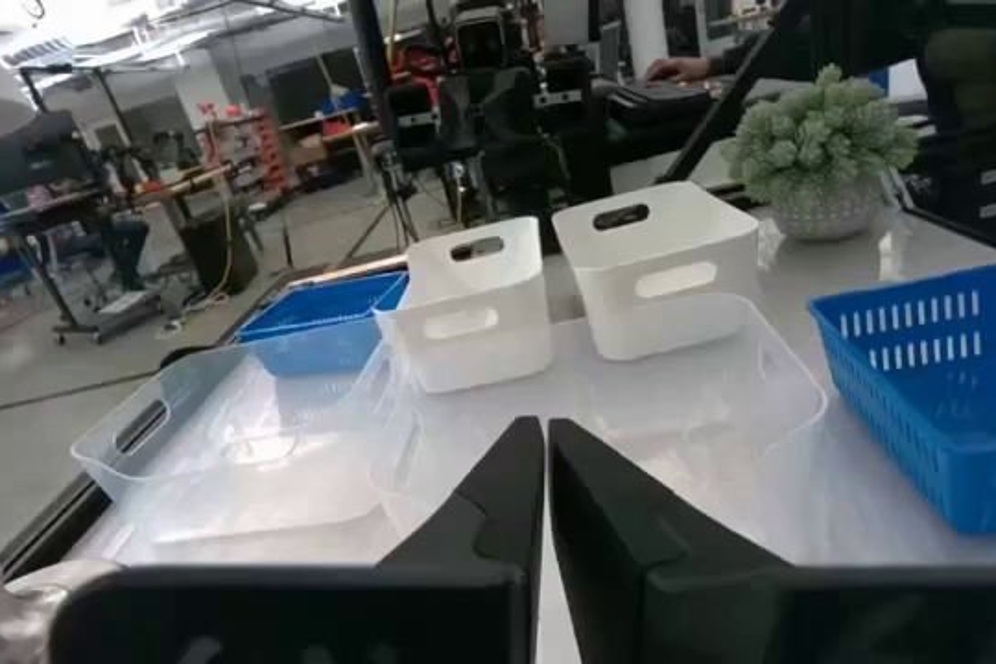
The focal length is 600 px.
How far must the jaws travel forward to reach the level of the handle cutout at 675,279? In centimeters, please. 34.5cm
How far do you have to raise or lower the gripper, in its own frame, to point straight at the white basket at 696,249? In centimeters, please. down by 3.4cm
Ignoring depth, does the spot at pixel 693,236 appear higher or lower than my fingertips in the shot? higher
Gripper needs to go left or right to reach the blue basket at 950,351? right
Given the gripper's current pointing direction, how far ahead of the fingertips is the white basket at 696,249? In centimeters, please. 34.0cm
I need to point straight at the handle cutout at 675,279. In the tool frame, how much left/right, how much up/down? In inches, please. right by 5.1in / down by 2.3in
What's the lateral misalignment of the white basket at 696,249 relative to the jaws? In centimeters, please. right by 14.1cm
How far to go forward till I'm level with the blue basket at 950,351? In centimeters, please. 23.1cm
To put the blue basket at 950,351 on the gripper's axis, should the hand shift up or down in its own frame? down
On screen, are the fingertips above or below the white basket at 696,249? below
